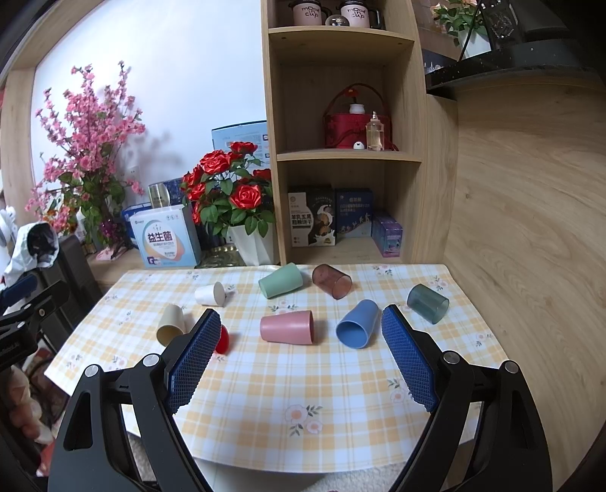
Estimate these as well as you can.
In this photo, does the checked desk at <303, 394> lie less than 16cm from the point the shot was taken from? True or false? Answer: false
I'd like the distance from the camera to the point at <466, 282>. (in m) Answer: Maybe 0.553m.
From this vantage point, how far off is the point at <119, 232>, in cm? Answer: That's 98.7cm.
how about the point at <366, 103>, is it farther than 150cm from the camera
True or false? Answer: false
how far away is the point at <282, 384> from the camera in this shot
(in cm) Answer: Somewhere near 38.6cm.
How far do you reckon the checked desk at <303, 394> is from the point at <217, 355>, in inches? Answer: Around 8.0in, point to point.
